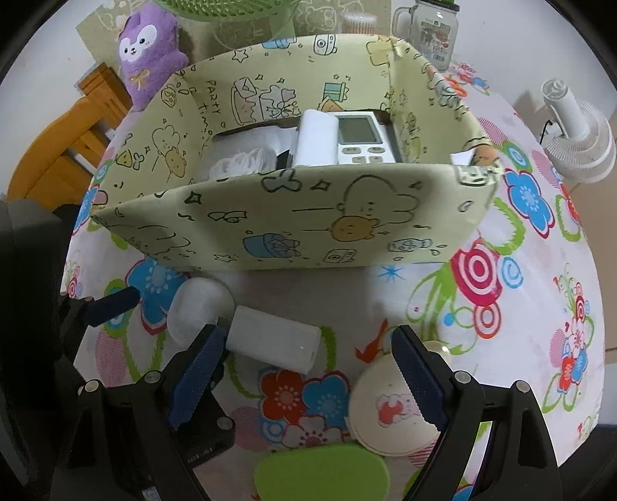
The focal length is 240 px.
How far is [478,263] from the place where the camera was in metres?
0.151

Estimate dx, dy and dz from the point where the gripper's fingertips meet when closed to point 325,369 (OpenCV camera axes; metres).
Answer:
(0.011, 0.032, 0.013)

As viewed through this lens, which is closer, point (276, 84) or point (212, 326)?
point (212, 326)

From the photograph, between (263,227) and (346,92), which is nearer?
(263,227)

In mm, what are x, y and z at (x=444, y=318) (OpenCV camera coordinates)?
(96, 38, 142)

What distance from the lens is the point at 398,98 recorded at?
0.142m

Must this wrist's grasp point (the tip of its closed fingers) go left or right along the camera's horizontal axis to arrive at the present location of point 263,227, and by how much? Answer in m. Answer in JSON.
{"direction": "left", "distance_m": 0.019}

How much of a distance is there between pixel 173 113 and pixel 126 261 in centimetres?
14.7

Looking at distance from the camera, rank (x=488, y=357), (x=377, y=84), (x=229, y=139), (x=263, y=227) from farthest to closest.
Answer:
(x=229, y=139), (x=377, y=84), (x=488, y=357), (x=263, y=227)

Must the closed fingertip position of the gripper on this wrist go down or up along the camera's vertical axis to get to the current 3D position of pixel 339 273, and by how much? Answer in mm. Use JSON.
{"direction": "up", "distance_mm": 30}

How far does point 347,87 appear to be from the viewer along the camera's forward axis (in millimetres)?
159

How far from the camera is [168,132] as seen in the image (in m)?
0.136

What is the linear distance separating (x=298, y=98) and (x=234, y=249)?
14.8 cm

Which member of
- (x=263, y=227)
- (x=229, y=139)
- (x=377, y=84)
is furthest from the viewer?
(x=229, y=139)

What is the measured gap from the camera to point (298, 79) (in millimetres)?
153

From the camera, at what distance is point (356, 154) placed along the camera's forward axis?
15.8 centimetres

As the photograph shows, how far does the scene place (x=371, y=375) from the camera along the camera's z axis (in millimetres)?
130

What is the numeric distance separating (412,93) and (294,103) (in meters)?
0.103

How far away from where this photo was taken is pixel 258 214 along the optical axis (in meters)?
0.087

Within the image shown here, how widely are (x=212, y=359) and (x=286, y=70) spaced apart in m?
0.207

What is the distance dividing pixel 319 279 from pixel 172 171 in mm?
135

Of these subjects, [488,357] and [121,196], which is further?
[488,357]

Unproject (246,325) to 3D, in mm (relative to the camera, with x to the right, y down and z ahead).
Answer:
(-32, 33, 120)

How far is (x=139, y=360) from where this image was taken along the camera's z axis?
0.509 feet

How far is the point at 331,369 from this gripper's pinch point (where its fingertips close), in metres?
0.036

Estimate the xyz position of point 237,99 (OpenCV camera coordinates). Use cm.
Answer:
(-6.0, -14.4, 16.4)

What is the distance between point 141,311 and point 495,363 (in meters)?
0.292
